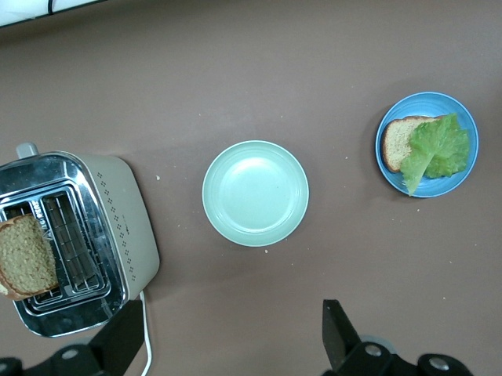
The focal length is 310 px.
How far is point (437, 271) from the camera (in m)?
0.61
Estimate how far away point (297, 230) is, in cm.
59.9
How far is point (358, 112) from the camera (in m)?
0.59
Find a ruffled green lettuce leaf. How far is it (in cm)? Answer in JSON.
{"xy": [438, 145], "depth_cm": 54.4}
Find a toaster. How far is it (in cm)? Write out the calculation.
Position in the image: (119, 227)
Opposite edges: (66, 152), (94, 327)
Apparent size = √((94 - 66)² + (327 - 152)²) = 177 px
Actual size ≈ 24.5 cm
Distance from the camera = focal length · actual size / apparent size = 310 · 24.5 / 177 = 42.9 cm
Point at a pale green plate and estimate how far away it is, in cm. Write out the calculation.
Position in the image: (256, 193)
Opposite edges: (217, 156), (293, 231)
Apparent size = √((293 - 217)² + (231 - 156)²) = 107 px
Actual size ≈ 20.0 cm
Distance from the camera = focal length · actual size / apparent size = 310 · 20.0 / 107 = 57.9 cm
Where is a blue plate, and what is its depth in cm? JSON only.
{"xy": [457, 179], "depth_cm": 58.0}
